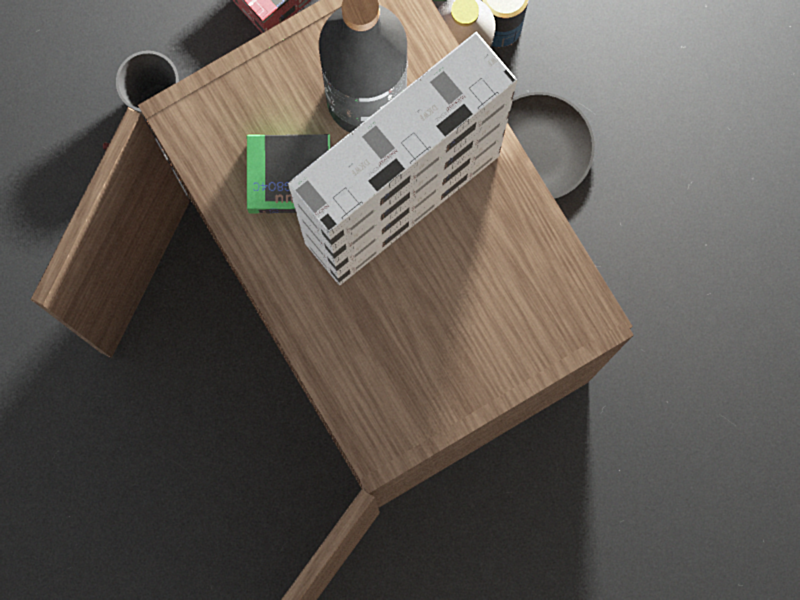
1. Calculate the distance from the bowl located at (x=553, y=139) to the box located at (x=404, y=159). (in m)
~0.78 meters
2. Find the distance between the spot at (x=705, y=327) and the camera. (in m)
~2.31 meters
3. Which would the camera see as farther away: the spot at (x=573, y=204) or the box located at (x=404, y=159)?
The spot at (x=573, y=204)
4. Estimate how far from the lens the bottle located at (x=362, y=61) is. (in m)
~1.67 meters
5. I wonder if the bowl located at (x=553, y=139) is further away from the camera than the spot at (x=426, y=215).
Yep
